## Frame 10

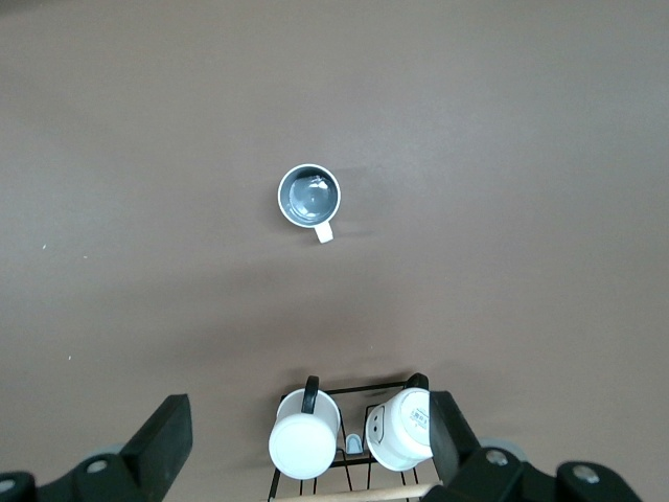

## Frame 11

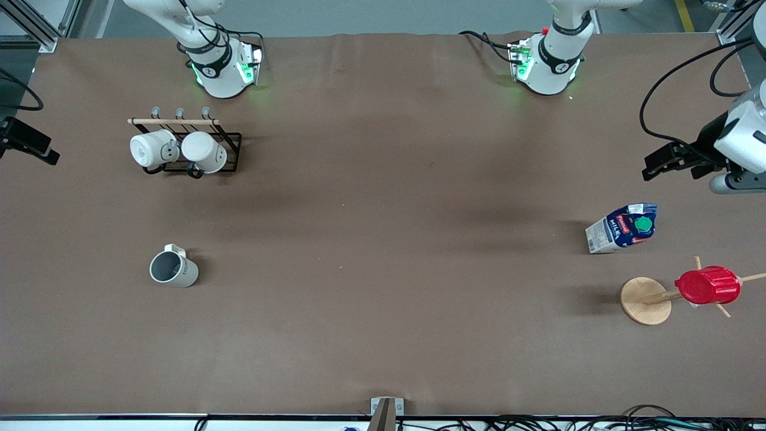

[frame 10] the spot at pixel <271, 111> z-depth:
60.6cm.
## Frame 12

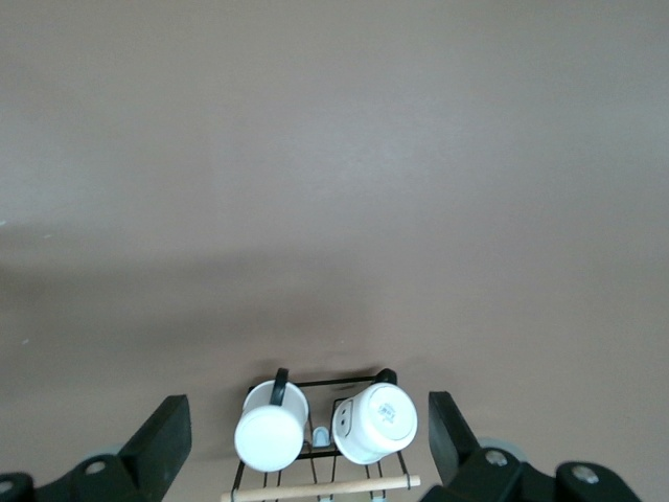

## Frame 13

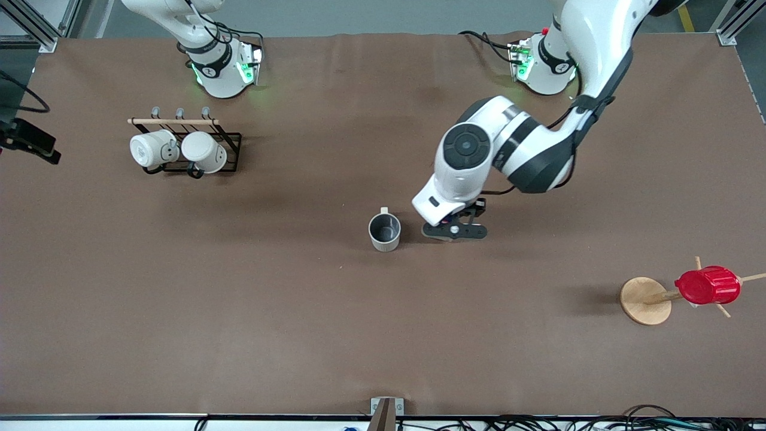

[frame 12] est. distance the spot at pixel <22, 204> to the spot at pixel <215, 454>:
49.5cm.
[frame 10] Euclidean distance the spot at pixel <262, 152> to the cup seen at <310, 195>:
9.9cm.
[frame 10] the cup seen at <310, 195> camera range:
61.3cm.
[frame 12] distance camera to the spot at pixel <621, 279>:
66.3cm.
